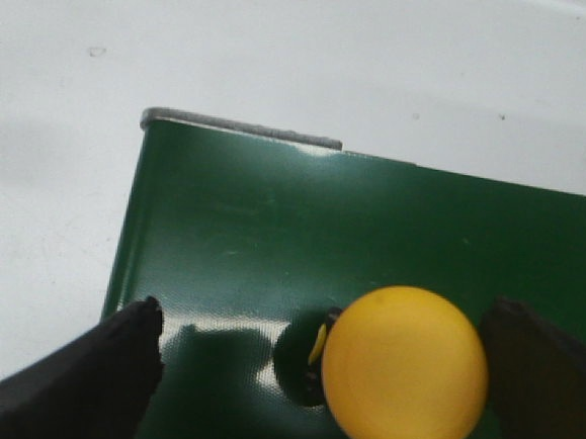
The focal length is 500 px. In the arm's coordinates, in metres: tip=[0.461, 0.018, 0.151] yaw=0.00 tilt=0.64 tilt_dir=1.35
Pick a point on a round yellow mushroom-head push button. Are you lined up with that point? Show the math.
Round yellow mushroom-head push button: pixel (406, 371)
Where the gripper would land, going straight down: (323, 364)
Gap right in the image ≈ 0.018 m
Gap up in the image ≈ -0.001 m
Image right, in the arm's axes = (cos(yaw), sin(yaw)) = (cos(0.00), sin(0.00)) = (1.000, 0.000)
Image up, in the arm's axes = (-sin(yaw), cos(yaw)) = (0.000, 1.000)
Move = gap right × image right + gap up × image up = 0.018 × (1.000, 0.000) + (-0.001) × (0.000, 1.000) = (0.018, -0.001) m
Target = tip + move = (0.461, 0.018) + (0.018, -0.001) = (0.479, 0.017) m
Distance to move = √(0.018² + (-0.001)²) = 0.018 m
Lined up (within 0.02 m)? 0.018 < 0.02, so yes
